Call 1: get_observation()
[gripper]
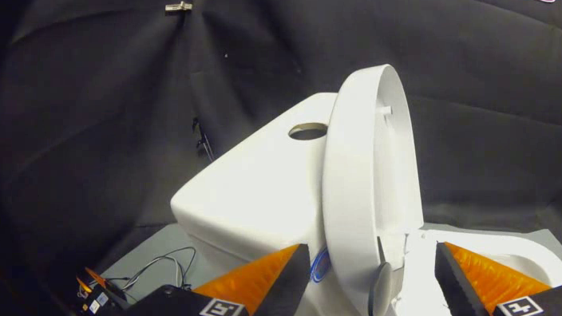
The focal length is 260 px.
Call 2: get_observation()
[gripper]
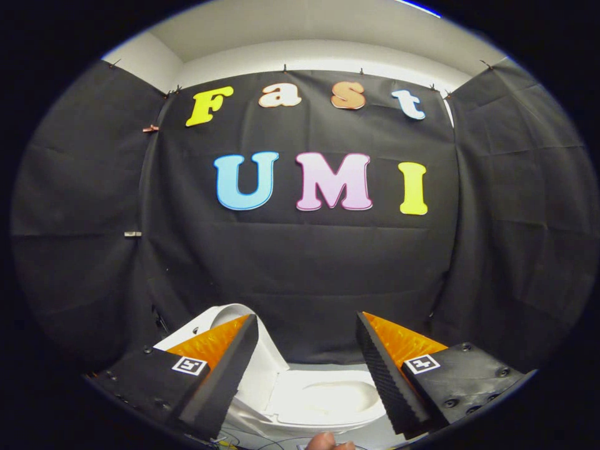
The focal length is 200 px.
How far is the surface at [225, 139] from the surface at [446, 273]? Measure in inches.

About 59.4 inches.

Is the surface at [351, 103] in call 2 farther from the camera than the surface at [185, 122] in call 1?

No.

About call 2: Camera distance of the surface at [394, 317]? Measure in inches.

About 37.6 inches.

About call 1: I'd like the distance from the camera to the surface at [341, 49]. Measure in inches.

About 29.7 inches.

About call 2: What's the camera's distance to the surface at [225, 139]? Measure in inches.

About 36.3 inches.

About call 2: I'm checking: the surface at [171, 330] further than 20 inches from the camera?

Yes.

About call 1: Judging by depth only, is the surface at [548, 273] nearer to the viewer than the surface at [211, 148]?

Yes.

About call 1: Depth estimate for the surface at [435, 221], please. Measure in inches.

About 41.5 inches.

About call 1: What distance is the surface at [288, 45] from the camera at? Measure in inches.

About 32.5 inches.

